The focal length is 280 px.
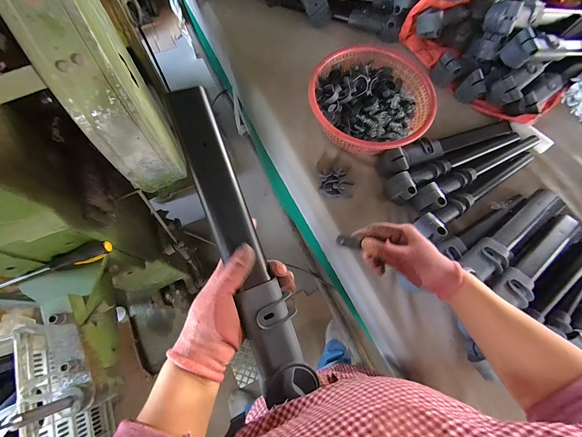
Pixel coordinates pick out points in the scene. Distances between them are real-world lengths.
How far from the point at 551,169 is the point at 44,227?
44.78 inches

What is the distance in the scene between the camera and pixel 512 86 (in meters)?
0.727

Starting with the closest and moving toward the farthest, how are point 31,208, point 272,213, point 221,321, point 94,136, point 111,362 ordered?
1. point 221,321
2. point 94,136
3. point 31,208
4. point 111,362
5. point 272,213

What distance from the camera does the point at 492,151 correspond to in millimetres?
772

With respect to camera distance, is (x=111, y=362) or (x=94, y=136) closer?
(x=94, y=136)

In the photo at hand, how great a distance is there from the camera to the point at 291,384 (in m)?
0.309

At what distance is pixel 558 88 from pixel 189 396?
43.48 inches

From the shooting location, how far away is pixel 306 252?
1.177m

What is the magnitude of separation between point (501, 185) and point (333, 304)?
705 mm

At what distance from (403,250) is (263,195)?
1125 mm

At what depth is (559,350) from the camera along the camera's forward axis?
309 mm

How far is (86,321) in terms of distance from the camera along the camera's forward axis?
0.489 meters

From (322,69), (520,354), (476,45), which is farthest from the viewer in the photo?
(476,45)

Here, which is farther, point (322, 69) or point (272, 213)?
point (272, 213)

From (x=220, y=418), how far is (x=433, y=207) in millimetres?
951

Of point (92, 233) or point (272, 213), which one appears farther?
point (272, 213)

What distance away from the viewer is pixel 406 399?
0.739 feet

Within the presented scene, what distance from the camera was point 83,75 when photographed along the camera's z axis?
1.065 ft

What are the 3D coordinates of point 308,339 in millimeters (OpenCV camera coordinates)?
(82, 554, 1265)

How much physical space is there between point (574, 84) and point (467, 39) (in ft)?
1.054

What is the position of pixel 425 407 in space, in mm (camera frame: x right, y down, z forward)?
(104, 146, 212)

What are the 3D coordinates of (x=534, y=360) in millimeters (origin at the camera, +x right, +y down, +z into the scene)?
(278, 162, 315)

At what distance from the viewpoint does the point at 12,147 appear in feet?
1.341
